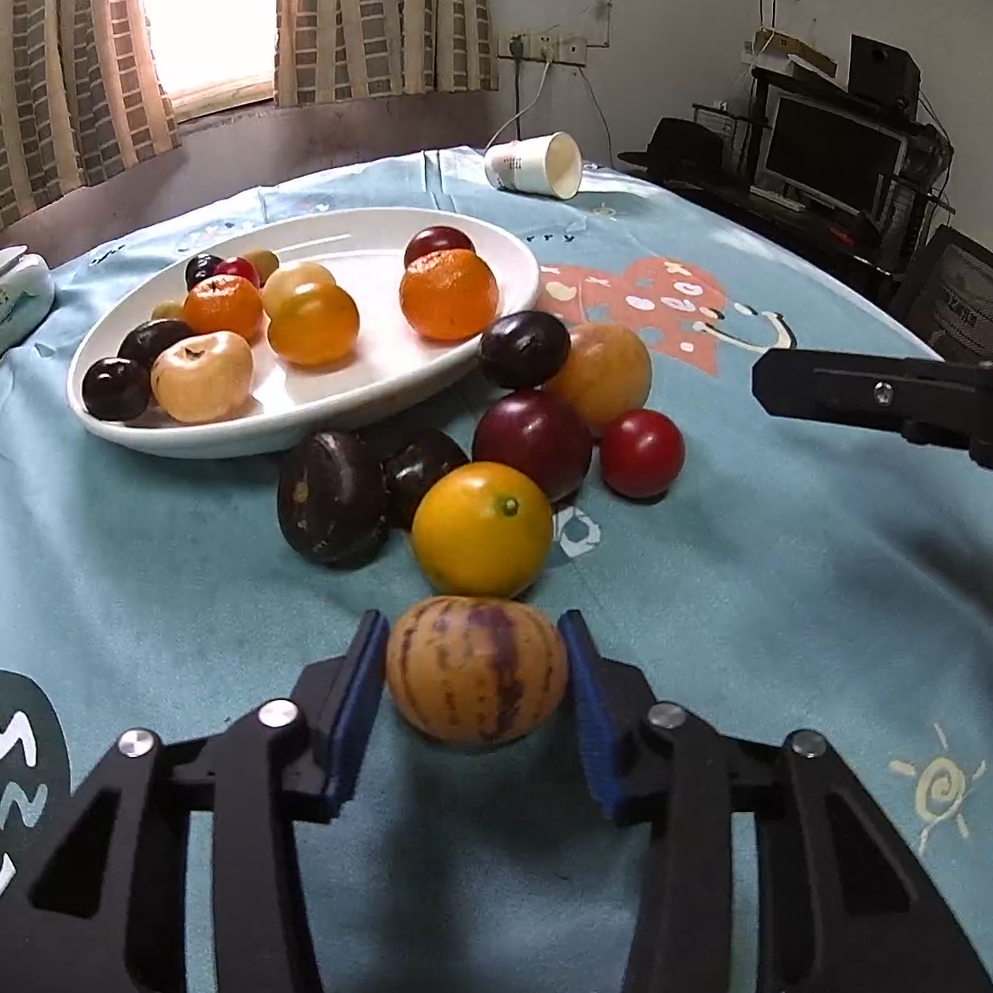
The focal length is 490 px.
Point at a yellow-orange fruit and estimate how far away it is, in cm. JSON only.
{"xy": [481, 529], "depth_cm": 11.8}
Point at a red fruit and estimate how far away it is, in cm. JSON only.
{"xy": [641, 453], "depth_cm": 15.3}
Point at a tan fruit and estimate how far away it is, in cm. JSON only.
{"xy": [603, 374], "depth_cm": 16.3}
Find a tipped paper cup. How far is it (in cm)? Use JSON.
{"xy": [539, 165], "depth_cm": 38.6}
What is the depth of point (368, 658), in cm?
9.7
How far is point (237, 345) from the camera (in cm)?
18.1
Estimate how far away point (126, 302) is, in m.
0.236
